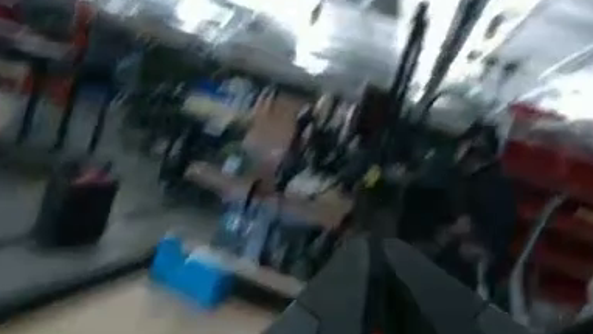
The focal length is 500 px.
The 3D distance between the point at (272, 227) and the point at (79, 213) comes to 4.5 ft.
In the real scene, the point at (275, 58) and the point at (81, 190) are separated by 6.8 ft, point to point.
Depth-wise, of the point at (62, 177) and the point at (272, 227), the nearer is the point at (272, 227).
